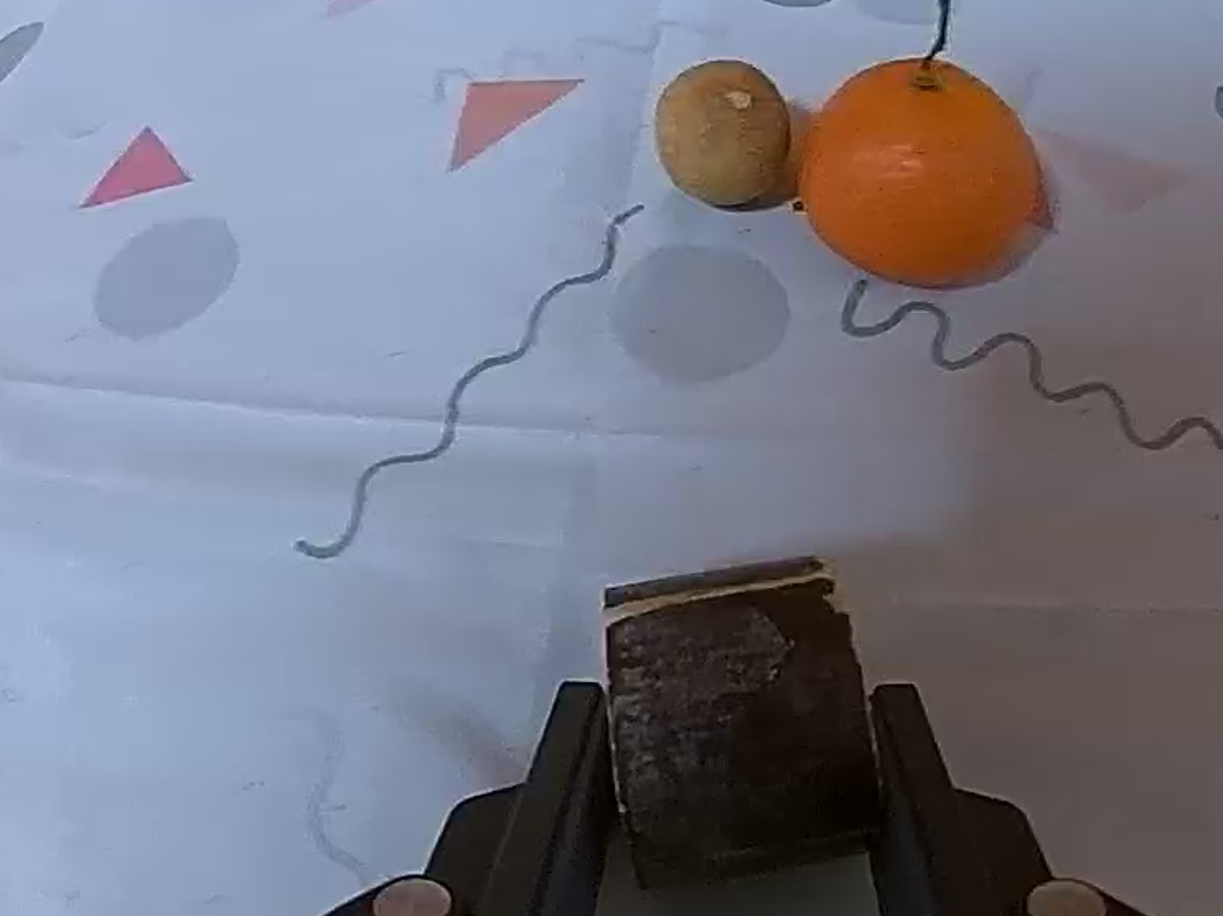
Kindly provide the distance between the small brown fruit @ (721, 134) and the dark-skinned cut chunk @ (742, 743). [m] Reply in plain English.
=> From the small brown fruit @ (721, 134) to the dark-skinned cut chunk @ (742, 743) it is 0.114 m.
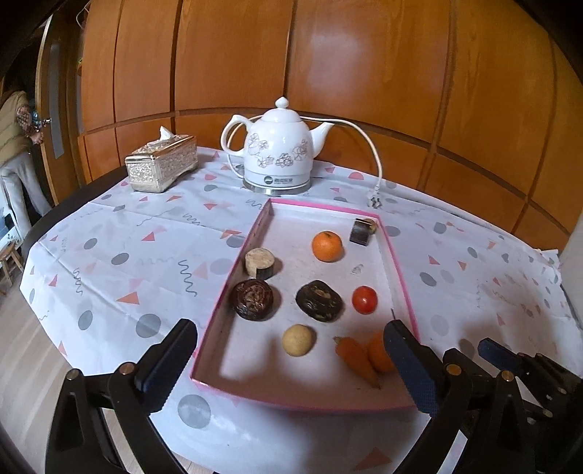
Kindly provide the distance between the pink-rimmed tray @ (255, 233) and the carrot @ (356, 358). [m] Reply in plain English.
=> From the pink-rimmed tray @ (255, 233) to the carrot @ (356, 358) it is 0.205 m.
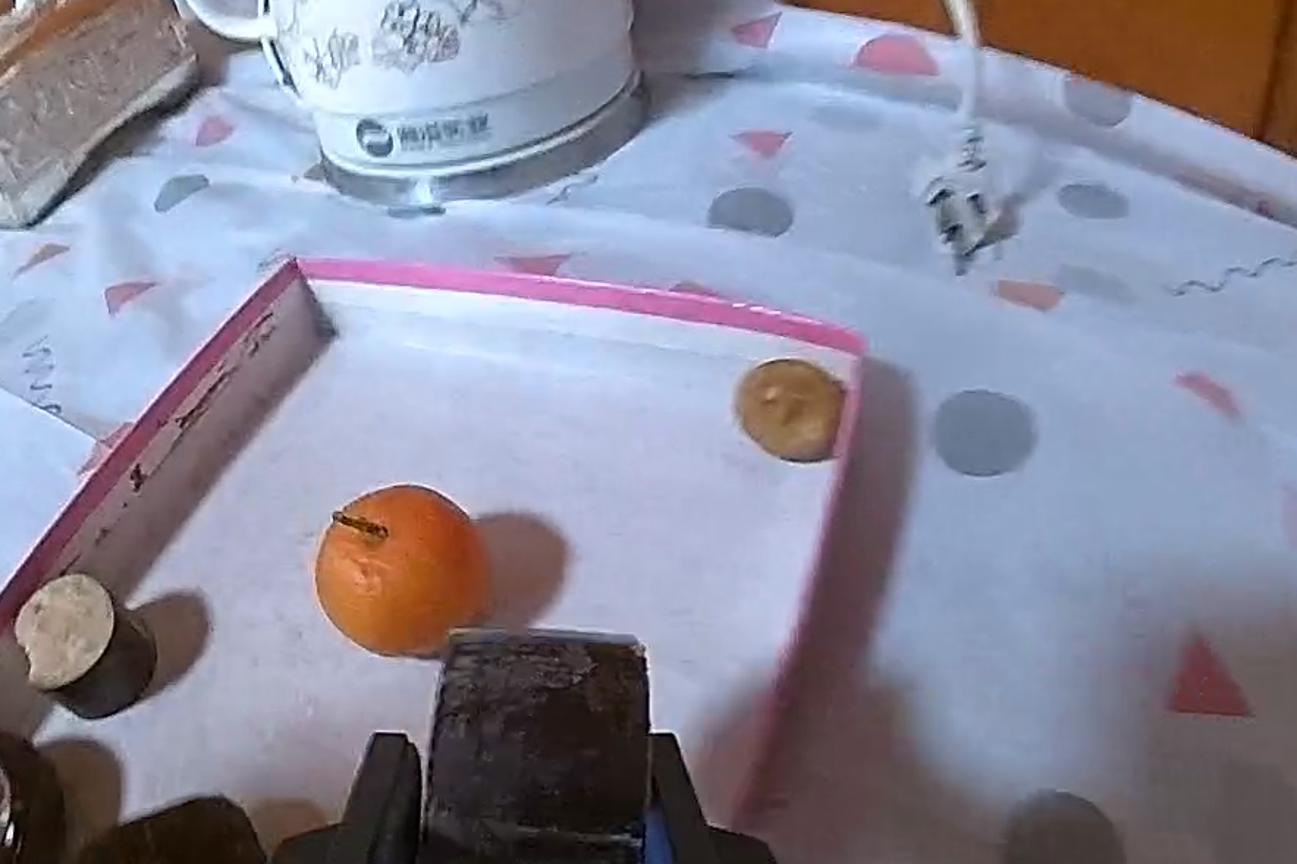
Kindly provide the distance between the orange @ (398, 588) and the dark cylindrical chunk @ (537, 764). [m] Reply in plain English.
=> From the orange @ (398, 588) to the dark cylindrical chunk @ (537, 764) it is 0.090 m.
